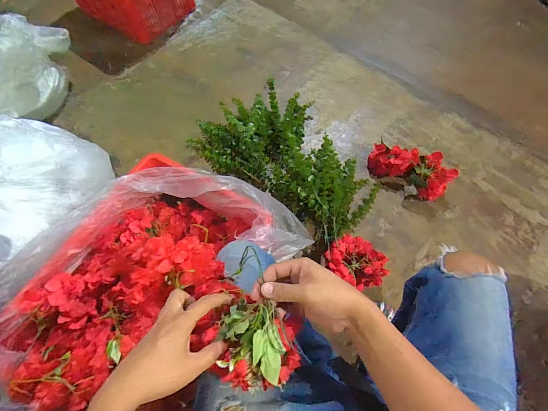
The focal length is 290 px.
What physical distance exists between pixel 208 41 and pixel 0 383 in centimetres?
160.0

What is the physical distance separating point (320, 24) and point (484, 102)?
1092 millimetres

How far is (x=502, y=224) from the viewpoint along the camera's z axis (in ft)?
3.23

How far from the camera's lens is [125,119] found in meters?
1.32

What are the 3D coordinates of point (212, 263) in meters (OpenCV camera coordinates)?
(-0.105, 0.099, 0.495)

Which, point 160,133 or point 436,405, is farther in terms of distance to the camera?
point 160,133

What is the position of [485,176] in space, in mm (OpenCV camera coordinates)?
(809, -110, 1104)

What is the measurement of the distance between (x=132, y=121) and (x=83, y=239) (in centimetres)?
77.9

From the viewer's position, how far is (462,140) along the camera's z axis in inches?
45.15

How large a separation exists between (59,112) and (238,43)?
36.88 inches

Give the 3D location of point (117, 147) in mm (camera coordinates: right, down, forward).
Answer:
(-680, -255, 1271)

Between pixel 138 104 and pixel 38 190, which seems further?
pixel 138 104

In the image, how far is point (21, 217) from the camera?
738 millimetres

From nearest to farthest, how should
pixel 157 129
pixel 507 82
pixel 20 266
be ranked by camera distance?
pixel 20 266, pixel 157 129, pixel 507 82

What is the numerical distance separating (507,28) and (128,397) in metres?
2.13

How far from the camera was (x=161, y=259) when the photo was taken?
0.46 metres

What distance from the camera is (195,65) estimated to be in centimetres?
146.8

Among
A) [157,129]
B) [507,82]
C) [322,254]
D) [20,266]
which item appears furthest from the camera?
[507,82]

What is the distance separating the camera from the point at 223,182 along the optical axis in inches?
28.71

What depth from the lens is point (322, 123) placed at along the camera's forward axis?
1.24 meters

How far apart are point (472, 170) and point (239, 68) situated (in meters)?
1.16

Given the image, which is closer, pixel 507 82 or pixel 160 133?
pixel 160 133

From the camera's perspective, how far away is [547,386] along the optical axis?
0.82 metres
